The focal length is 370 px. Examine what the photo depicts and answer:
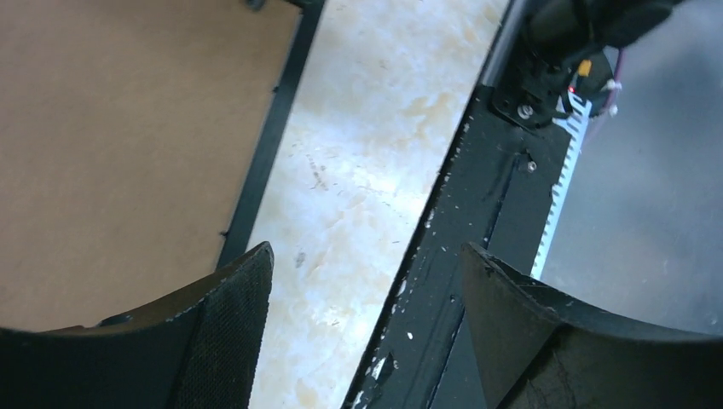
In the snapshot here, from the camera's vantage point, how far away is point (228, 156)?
26.8 cm

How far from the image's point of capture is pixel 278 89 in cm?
28.7

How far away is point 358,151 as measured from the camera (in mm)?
306

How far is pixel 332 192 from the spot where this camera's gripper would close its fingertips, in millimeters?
151

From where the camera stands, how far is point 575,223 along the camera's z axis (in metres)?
0.37

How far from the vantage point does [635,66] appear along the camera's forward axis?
424 millimetres

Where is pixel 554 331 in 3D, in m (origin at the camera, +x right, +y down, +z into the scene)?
(0.038, 0.026, 0.074)

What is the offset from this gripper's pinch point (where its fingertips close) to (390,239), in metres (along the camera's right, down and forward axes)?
(0.019, 0.009, 0.158)

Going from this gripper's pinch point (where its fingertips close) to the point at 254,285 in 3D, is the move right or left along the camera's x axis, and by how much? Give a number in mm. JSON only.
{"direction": "left", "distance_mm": 37}

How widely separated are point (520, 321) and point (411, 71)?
28.2 centimetres

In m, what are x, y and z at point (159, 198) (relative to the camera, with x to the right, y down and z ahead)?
(-0.142, -0.004, 0.250)

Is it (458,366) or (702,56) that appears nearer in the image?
(458,366)

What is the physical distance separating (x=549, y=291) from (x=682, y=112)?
505 millimetres

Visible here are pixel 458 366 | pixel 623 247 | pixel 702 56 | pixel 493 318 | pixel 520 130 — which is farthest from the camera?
pixel 702 56

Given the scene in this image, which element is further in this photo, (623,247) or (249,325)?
(623,247)

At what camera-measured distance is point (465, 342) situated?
31.4 cm

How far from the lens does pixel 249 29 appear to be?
11.26 inches

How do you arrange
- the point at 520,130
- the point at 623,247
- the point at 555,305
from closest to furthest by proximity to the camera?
the point at 555,305 < the point at 520,130 < the point at 623,247

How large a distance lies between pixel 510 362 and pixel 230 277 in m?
0.08

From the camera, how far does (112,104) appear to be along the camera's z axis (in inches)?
9.69

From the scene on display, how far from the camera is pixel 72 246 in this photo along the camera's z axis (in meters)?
0.23

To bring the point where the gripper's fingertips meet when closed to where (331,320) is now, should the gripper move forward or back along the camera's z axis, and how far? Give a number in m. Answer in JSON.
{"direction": "forward", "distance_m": 0.135}

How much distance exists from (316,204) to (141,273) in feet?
0.42

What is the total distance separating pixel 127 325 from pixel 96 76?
24.8 centimetres

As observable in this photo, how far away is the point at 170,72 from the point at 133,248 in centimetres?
12.6

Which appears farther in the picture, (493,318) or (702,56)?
(702,56)

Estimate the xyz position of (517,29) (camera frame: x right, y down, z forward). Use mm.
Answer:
(150, -174, 364)
